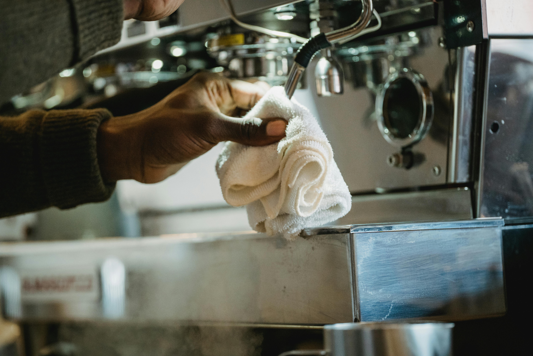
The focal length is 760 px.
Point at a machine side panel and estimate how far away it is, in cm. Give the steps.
Pixel: (430, 274)
Opposite edges: (356, 276), (501, 272)
Size in pixels = √((501 − 356)² + (276 − 272)²) = 145 px
True size ≈ 15.1 cm
Distance = focal length × true size ÷ size in pixels = 760 × 15.1 ÷ 145 = 79.1 cm
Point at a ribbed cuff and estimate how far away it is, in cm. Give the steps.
Pixel: (72, 157)
Opposite edges: (68, 110), (75, 206)
Size in pixels = √((75 − 68)² + (206 − 110)²) = 96 px
True size ≈ 11.1 cm
Distance = focal length × true size ÷ size in pixels = 760 × 11.1 ÷ 96 = 87.9 cm
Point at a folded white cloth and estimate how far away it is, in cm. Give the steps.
Pixel: (284, 173)
Opposite edges: (259, 101), (305, 227)
Size in pixels = √((305 − 259)² + (227 − 101)²) = 134 px
True size ≈ 14.2 cm
Distance = focal length × true size ÷ size in pixels = 760 × 14.2 ÷ 134 = 80.5 cm
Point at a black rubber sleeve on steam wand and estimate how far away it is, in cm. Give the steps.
Pixel: (311, 49)
Opposite edges: (296, 62), (325, 36)
Size in pixels = √((325 − 296)² + (62 − 36)²) = 39 px
True size ≈ 4.4 cm
Distance = focal length × true size ÷ size in pixels = 760 × 4.4 ÷ 39 = 85.7 cm
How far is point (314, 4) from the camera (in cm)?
90.5
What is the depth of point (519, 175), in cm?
89.0
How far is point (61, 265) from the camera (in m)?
1.162
